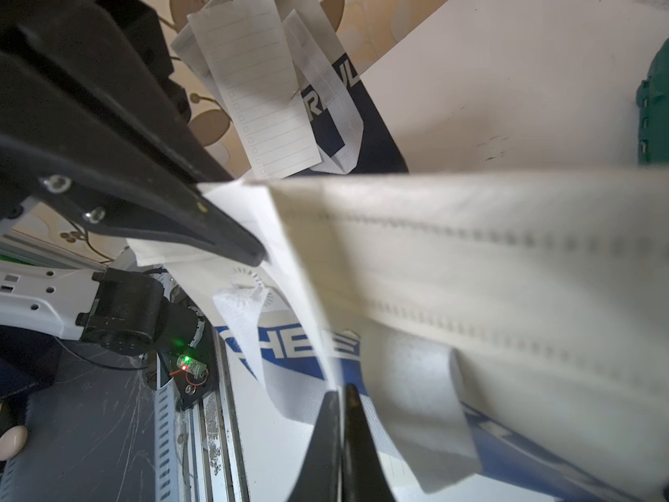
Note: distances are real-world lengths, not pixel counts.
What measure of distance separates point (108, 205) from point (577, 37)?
1.716 ft

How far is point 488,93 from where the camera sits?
376 millimetres

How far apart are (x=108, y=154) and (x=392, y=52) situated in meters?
0.559

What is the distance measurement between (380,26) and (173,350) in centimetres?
64.9

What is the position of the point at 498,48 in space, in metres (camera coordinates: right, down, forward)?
(0.237, -0.274, 0.402)

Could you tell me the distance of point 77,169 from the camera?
0.078 metres

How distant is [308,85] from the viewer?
251mm

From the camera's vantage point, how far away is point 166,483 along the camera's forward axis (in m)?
0.361

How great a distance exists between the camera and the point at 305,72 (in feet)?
0.811

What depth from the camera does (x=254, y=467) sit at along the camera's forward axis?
1.050ft

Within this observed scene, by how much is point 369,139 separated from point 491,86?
0.232 metres

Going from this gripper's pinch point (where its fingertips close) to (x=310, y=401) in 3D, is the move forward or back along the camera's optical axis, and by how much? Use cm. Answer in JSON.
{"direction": "forward", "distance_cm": 10.6}

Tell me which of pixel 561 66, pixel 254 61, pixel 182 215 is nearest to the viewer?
pixel 182 215

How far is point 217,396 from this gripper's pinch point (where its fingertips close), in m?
0.353

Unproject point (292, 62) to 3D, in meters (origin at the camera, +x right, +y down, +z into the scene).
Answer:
(-0.036, -0.153, 0.242)

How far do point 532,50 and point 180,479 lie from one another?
0.691 m

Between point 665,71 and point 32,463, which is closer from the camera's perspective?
point 665,71

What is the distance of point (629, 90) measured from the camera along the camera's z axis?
29.6 centimetres

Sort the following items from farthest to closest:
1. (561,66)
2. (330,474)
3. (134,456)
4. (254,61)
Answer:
(134,456) > (561,66) > (254,61) > (330,474)

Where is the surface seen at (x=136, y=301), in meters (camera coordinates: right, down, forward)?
(-0.249, 0.060, 0.355)

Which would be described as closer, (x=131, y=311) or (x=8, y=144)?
(x=8, y=144)

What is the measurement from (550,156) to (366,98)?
0.214 m

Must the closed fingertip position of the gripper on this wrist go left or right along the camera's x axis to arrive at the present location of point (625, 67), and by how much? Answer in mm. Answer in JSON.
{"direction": "right", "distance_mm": 324}

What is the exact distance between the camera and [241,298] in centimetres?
14.0

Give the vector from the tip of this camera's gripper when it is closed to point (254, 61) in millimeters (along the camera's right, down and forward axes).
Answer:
(-68, -196, 135)

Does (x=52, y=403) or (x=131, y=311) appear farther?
(x=52, y=403)

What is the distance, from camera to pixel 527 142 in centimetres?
32.5
